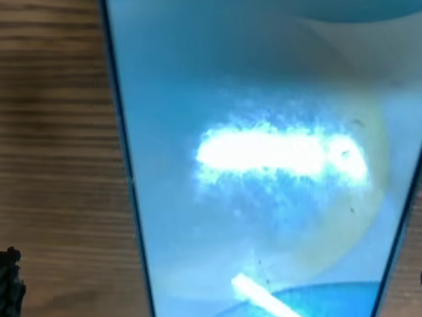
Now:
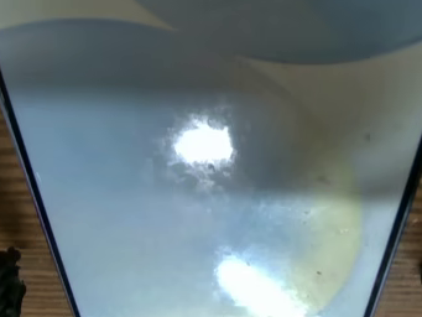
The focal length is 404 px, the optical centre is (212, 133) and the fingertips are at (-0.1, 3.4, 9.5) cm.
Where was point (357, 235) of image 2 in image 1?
[385, 174]
